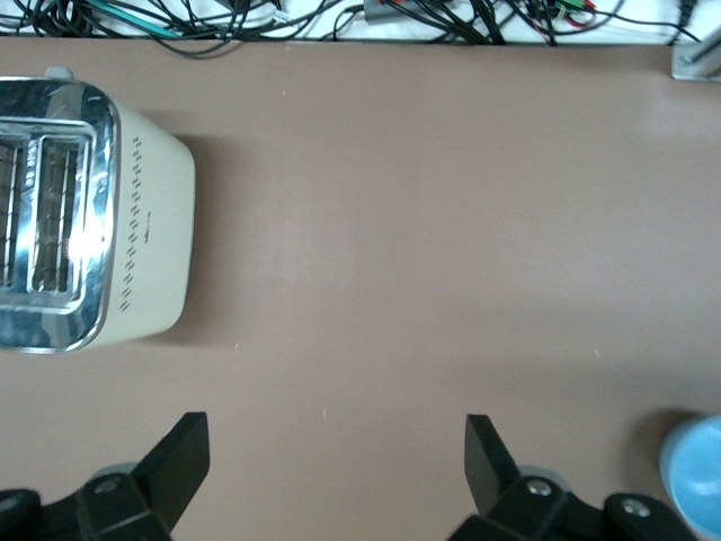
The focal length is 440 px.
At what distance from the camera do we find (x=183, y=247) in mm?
518

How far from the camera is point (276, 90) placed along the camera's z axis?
556mm

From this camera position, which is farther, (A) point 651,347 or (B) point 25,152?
(A) point 651,347

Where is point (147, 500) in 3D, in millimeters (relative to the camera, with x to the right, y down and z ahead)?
(-55, 58, 111)

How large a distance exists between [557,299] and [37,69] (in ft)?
2.416

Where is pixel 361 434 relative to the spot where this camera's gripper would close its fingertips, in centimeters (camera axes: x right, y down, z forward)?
(0.7, 13.6, 37.9)

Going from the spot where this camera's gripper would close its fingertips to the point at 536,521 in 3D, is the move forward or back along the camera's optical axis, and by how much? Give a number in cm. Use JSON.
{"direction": "back", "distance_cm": 7.0}

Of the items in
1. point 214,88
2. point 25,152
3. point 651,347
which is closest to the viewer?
point 25,152

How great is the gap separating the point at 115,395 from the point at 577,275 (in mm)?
606

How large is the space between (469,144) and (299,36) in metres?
0.257

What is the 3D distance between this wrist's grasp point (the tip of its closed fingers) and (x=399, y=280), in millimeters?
386

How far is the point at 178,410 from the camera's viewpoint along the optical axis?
560 millimetres

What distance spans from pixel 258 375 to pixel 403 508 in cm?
24.5

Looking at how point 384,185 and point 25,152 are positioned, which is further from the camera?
point 384,185

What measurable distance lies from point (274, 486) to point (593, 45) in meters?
0.676

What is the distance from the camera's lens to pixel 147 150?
43.4 centimetres

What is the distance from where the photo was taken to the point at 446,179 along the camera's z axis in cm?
54.0

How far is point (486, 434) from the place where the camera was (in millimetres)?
133

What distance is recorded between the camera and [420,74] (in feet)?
1.782

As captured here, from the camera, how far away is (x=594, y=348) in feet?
1.724

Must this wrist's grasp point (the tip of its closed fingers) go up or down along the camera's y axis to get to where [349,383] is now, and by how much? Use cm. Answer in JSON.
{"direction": "down", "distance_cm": 7.3}

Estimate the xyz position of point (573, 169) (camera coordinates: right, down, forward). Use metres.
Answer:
(0.256, -0.129, 0.529)

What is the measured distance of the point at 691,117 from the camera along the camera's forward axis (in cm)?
52.0

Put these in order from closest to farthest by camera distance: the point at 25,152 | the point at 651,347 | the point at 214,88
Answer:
the point at 25,152 → the point at 651,347 → the point at 214,88

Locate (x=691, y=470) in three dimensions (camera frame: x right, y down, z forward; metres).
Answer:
(0.370, 0.221, 0.490)

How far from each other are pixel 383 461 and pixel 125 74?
60.0cm
